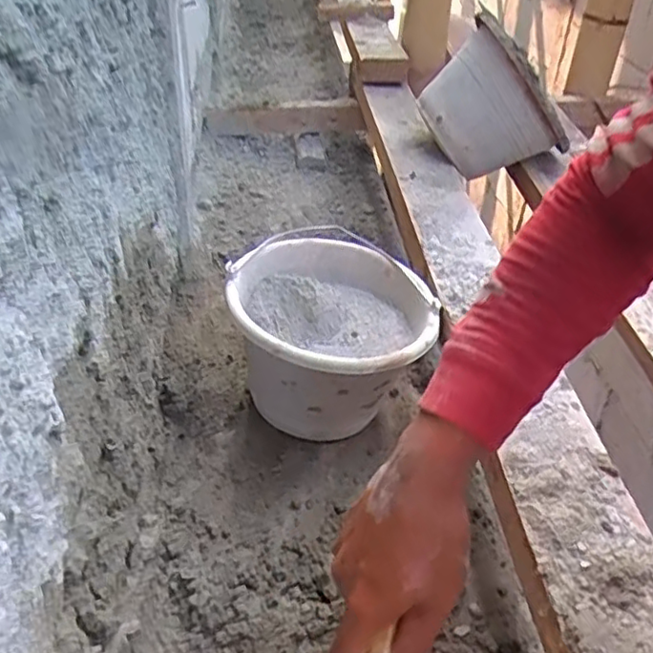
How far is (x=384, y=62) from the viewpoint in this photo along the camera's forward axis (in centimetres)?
130.4

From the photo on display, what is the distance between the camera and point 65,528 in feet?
1.246

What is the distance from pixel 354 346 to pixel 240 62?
1.230 metres

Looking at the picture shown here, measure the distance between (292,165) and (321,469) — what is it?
77.2 centimetres

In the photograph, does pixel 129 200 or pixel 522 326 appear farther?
pixel 129 200

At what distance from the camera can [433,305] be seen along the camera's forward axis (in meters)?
0.731

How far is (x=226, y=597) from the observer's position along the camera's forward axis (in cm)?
56.8

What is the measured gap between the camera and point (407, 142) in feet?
3.433

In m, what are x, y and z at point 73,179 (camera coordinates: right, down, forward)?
(-0.169, -0.099, 0.440)

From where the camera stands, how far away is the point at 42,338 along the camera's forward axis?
0.358 m

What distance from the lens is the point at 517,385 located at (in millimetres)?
412

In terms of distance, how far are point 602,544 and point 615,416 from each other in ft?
4.066

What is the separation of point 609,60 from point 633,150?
114.3 centimetres

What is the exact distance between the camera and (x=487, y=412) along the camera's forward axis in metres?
0.407

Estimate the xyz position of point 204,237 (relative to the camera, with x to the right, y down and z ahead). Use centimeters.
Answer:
(-18.7, -13.7, 100.8)

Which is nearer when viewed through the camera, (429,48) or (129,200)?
(129,200)

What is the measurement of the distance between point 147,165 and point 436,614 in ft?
1.674

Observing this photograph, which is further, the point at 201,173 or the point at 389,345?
the point at 201,173

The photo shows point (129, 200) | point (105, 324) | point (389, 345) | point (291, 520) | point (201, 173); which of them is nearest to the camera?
point (105, 324)

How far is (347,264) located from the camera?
2.673 feet

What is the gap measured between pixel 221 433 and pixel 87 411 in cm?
30.8

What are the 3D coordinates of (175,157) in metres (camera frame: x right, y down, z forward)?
(-0.190, -0.211, 0.822)

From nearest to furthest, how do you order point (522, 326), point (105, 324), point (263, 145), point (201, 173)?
point (522, 326) → point (105, 324) → point (201, 173) → point (263, 145)
